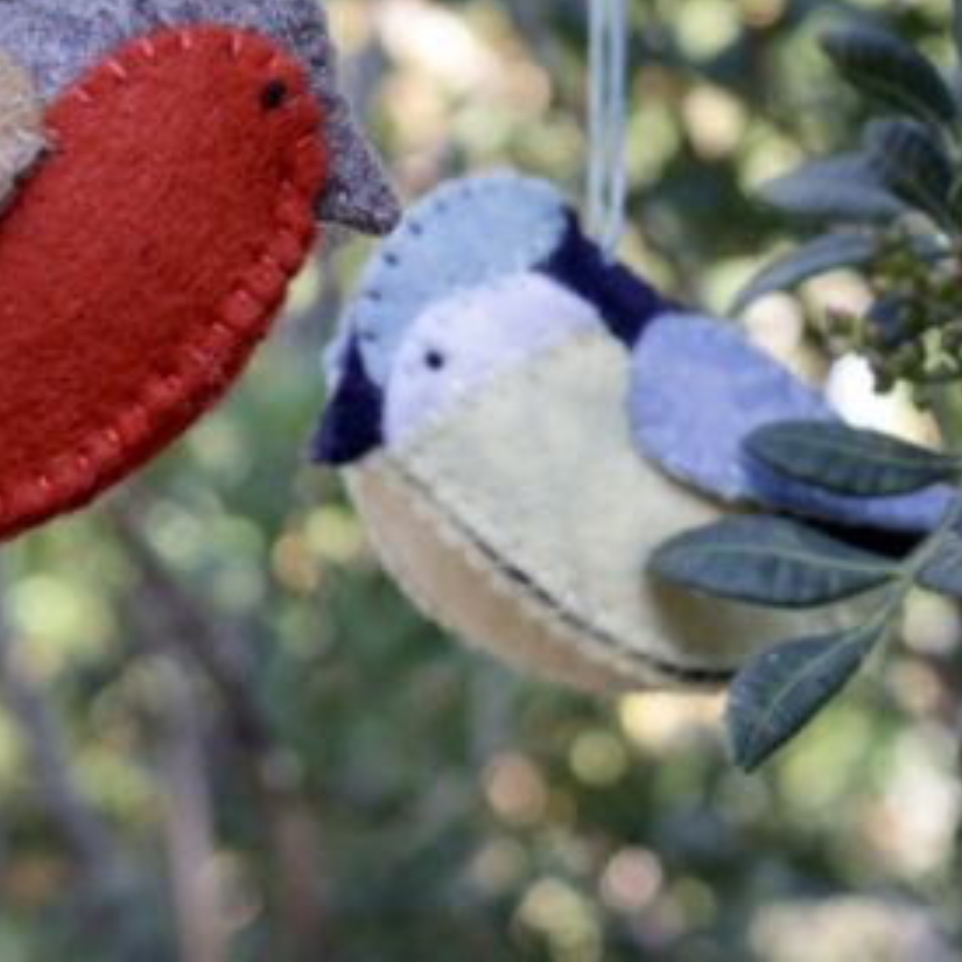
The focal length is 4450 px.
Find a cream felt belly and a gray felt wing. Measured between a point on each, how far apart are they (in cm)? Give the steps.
Cream felt belly: at (578, 512), depth ≈ 65.5 cm
Gray felt wing: at (725, 411), depth ≈ 66.0 cm
Gap in the image plane ≈ 2.6 cm
Depth gap = 66.0 - 65.5 = 0.5 cm
Straight-line distance = sqrt(gap in the image plane^2 + depth gap^2) = sqrt(2.6^2 + 0.5^2) = 2.6 cm
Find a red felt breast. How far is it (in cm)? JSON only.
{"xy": [50, 316], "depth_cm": 59.6}
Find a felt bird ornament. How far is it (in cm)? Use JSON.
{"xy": [561, 442], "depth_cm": 65.7}
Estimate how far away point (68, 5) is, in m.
0.612
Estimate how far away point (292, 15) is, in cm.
62.5
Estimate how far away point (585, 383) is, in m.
0.663
